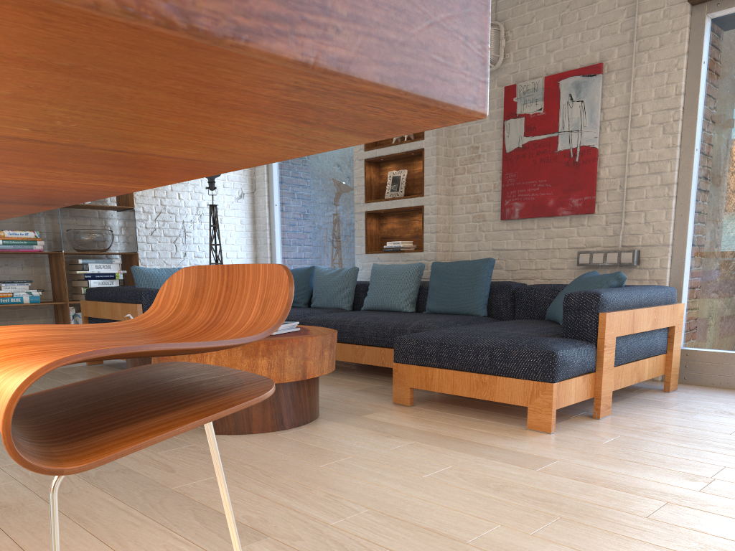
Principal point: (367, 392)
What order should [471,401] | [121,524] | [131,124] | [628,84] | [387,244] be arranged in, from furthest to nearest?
[387,244], [628,84], [471,401], [121,524], [131,124]

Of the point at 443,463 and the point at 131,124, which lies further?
the point at 443,463

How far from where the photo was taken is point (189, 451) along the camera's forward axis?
8.78 feet

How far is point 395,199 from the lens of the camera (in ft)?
17.4

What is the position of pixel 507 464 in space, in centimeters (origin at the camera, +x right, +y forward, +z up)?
(55, 245, -28)

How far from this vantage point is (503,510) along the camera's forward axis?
6.52ft

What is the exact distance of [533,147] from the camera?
4.51 metres

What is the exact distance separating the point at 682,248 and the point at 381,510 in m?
3.05

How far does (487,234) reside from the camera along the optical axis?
4.92 meters

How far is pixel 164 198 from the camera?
628cm

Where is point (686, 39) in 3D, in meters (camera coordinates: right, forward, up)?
(1.91, 3.75, 2.12)

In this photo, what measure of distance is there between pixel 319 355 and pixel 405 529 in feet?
4.45

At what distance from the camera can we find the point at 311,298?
229 inches

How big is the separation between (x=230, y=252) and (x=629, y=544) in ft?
19.5

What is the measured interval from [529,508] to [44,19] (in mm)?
1958

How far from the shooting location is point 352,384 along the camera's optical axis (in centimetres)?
418

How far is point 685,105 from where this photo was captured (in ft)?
12.6

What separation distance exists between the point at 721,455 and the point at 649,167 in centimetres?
226

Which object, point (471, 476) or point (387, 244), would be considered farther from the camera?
point (387, 244)

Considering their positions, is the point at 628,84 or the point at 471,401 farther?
the point at 628,84

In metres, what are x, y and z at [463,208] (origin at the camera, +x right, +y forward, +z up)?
(0.77, 5.05, 1.48)

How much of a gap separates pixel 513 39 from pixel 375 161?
1.47 meters

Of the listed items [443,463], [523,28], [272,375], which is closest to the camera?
[443,463]
